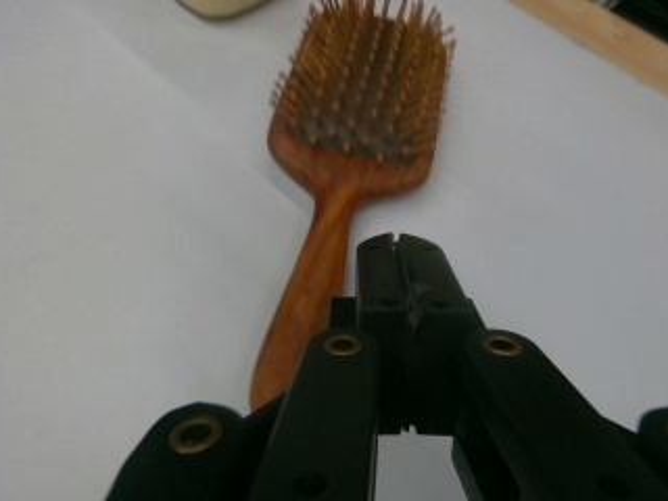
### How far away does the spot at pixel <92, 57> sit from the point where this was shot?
Approximately 24.9 cm

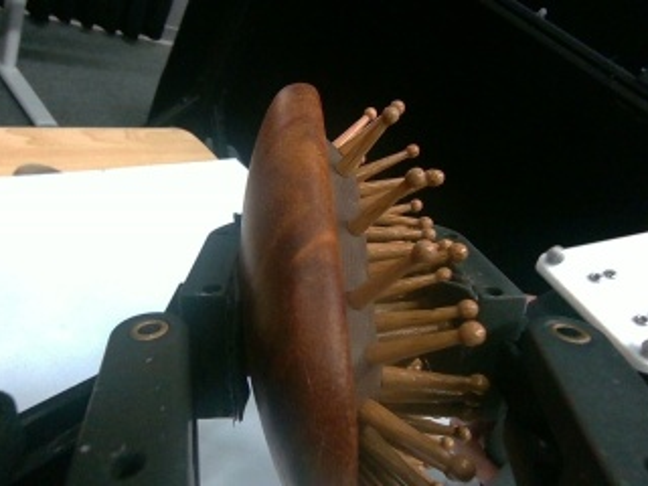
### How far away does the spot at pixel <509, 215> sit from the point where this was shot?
Approximately 105.6 cm

